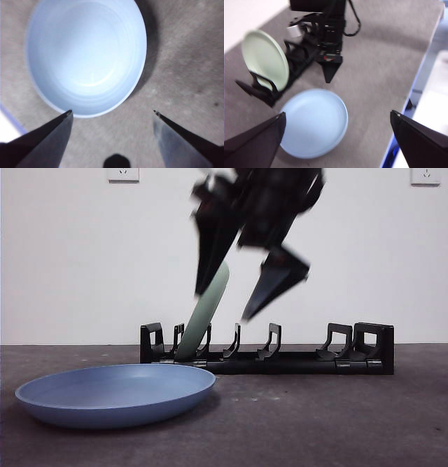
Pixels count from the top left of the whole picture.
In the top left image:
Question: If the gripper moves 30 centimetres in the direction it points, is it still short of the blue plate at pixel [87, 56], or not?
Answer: no

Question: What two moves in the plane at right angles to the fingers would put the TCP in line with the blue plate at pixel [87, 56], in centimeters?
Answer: 4.2 to the left, then 2.3 up

